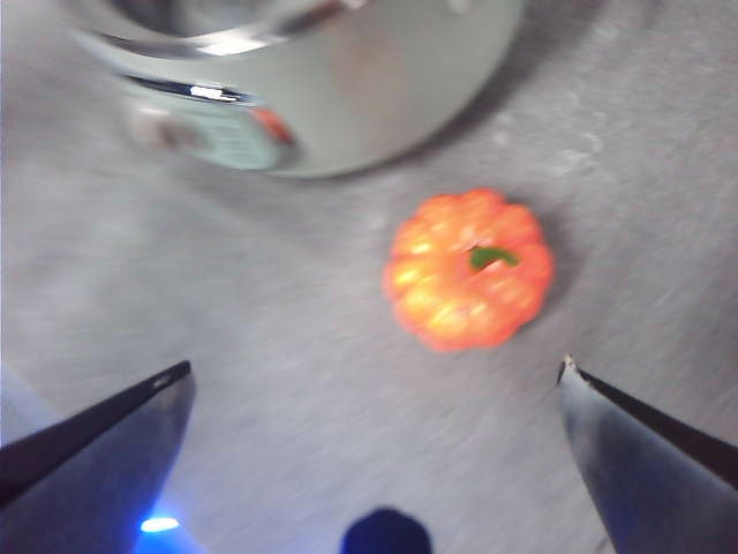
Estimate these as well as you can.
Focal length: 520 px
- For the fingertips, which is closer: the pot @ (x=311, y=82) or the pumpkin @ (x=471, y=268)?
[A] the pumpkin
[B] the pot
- A
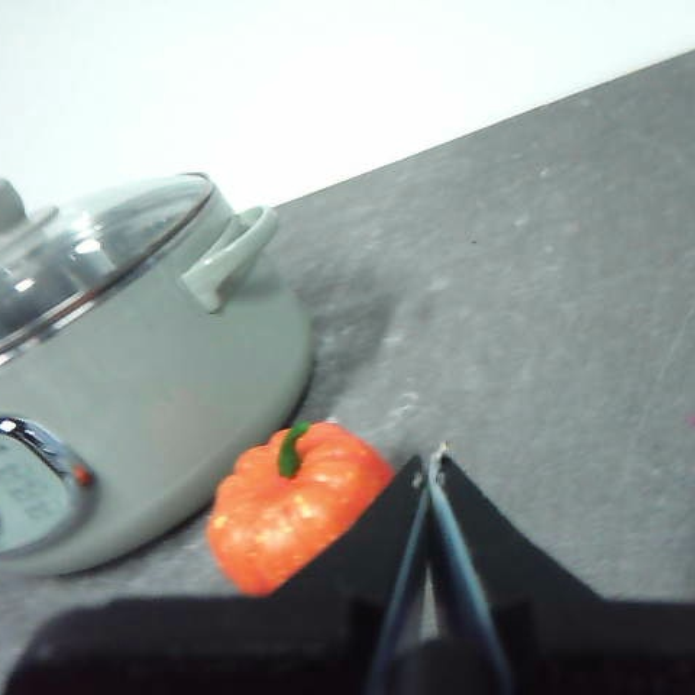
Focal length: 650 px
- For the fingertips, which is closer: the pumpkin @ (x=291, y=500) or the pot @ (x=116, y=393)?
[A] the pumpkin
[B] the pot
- A
